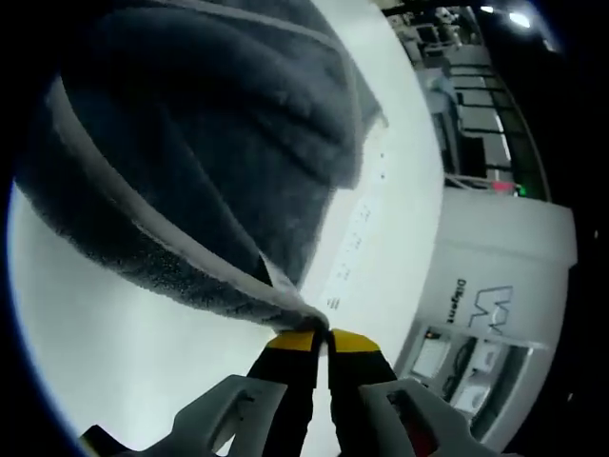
If I drew a straight line from the surface at (x=451, y=316) to the surface at (x=435, y=190), how long would it be, in cm?
approximately 188.8 centimeters
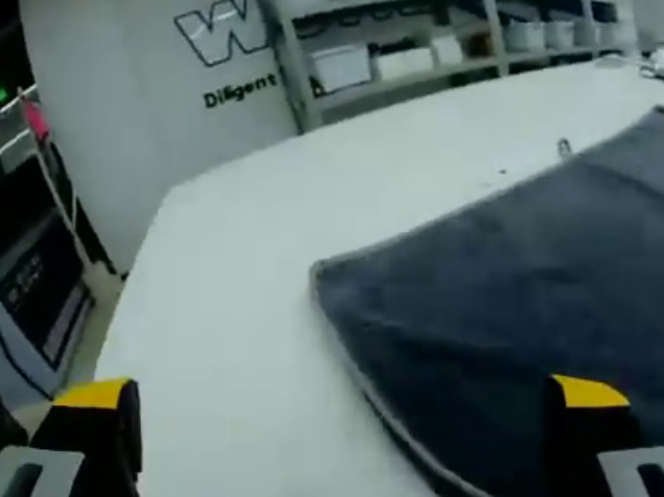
If I drew a straight line from the surface at (x=313, y=44) to the surface at (x=439, y=249), how long would it be, in cm?
approximately 245.6 centimeters
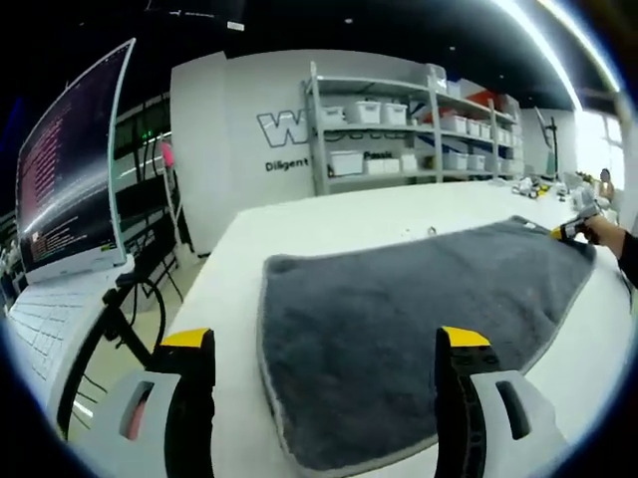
If I drew a straight line from the surface at (x=331, y=119) to the surface at (x=212, y=314), how long would it be, in cm?
approximately 221.9 centimeters
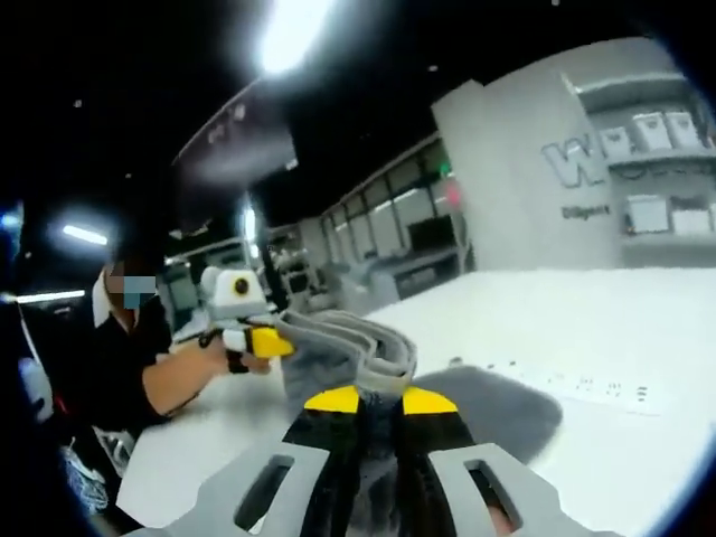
If I drew a straight line from the surface at (x=512, y=177) to the surface at (x=214, y=279), how long would it be, in cm?
approximately 273.0 centimeters
